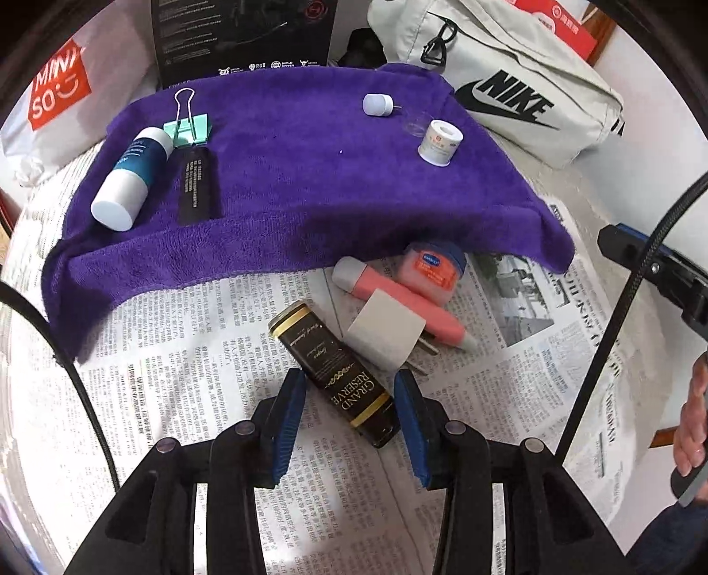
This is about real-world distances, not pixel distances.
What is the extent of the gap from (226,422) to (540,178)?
38.4cm

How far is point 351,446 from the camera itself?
0.382ft

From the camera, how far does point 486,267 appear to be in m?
0.169

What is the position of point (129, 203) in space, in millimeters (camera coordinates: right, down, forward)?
(-135, -64, 116)

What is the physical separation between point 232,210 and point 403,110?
20.4 cm

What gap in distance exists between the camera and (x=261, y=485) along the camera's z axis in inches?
2.51

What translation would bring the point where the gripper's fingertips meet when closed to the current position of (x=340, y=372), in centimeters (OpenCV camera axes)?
(-0.4, -0.6, -1.1)

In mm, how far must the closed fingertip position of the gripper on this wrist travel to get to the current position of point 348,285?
46

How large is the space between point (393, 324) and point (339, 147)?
14.9cm

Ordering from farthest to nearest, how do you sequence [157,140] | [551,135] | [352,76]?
1. [551,135]
2. [352,76]
3. [157,140]

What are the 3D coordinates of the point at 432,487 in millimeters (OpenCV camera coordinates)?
(24, 52, 64)

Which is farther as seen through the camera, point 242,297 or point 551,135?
point 551,135

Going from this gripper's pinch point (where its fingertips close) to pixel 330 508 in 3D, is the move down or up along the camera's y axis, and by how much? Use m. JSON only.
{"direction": "down", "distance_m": 0.060}

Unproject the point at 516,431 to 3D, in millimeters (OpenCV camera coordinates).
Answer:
(99, 73, 127)

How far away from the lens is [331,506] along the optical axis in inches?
4.03

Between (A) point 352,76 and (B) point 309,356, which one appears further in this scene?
(A) point 352,76

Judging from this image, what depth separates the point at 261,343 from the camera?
5.06 inches

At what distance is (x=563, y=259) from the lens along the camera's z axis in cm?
17.0

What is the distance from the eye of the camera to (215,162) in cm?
16.0

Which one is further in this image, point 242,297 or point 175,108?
point 175,108

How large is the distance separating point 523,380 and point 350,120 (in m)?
0.246

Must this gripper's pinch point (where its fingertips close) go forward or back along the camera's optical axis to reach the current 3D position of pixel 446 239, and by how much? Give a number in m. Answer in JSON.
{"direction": "forward", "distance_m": 0.021}

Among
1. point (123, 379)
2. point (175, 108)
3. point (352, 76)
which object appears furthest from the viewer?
point (352, 76)

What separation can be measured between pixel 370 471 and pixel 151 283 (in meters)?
0.149

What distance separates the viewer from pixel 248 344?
0.417ft

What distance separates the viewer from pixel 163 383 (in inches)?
4.40

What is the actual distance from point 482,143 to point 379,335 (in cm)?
20.2
